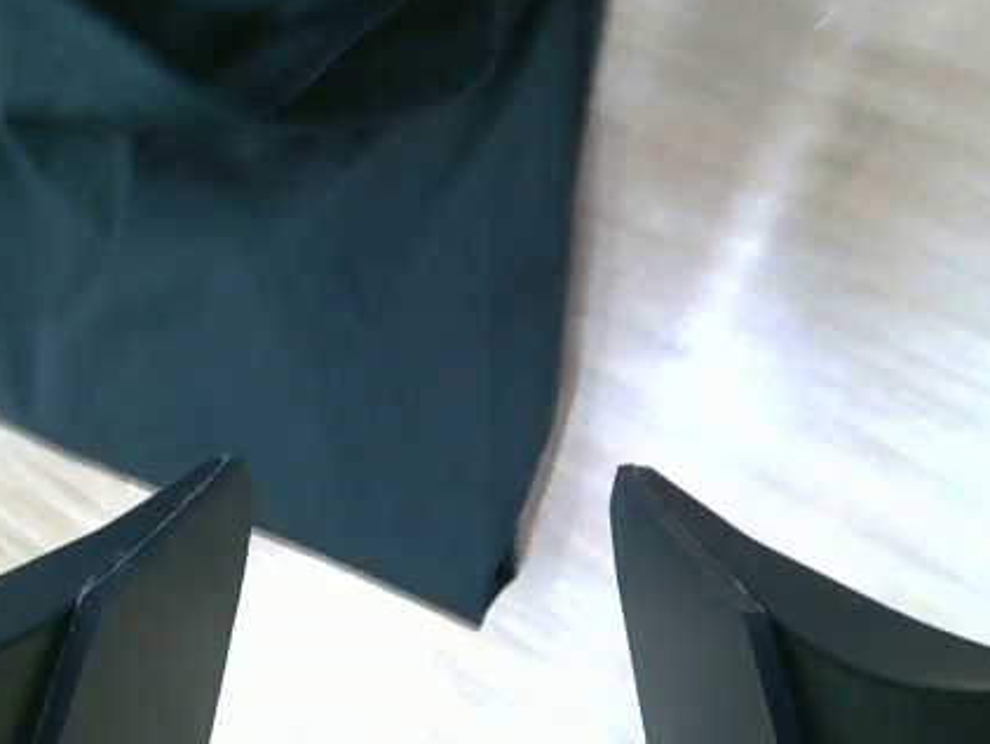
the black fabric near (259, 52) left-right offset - 4.4 centimetres to the left
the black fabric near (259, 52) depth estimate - 23.1 centimetres
